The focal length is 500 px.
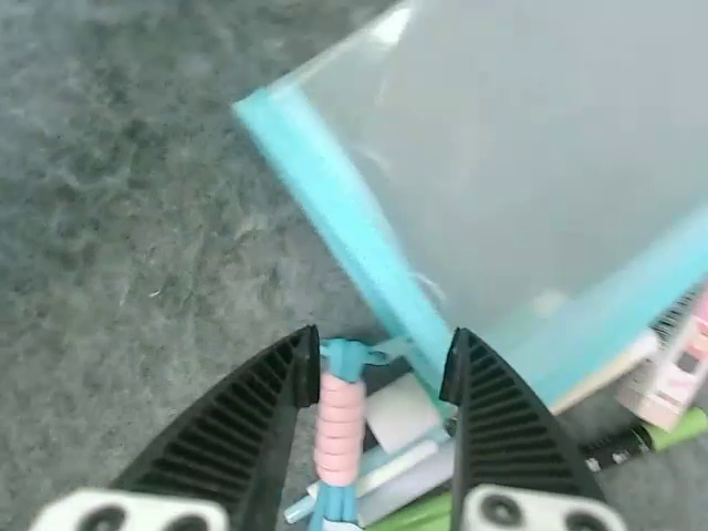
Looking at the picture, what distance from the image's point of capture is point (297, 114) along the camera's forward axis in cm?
16.6

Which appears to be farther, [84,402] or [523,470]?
[84,402]

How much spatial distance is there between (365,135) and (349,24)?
0.117 ft

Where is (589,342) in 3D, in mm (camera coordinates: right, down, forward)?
(84, 29, 187)

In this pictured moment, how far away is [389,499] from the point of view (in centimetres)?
18.3

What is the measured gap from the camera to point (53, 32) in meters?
0.154

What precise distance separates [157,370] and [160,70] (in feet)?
0.323

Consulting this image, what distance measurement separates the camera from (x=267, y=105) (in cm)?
15.8

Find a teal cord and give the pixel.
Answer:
(347, 360)

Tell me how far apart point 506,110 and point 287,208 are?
3.28 inches

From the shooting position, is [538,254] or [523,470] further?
[538,254]

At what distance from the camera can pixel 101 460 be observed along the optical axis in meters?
0.172

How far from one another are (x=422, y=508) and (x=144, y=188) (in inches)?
5.88

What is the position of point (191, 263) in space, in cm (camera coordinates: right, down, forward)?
(-5.8, -0.1, 16.8)

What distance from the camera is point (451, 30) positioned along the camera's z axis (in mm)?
168

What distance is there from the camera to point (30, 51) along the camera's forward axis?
154 millimetres

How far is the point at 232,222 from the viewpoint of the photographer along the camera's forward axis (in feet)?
0.549

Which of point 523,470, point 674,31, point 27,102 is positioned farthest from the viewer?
point 674,31
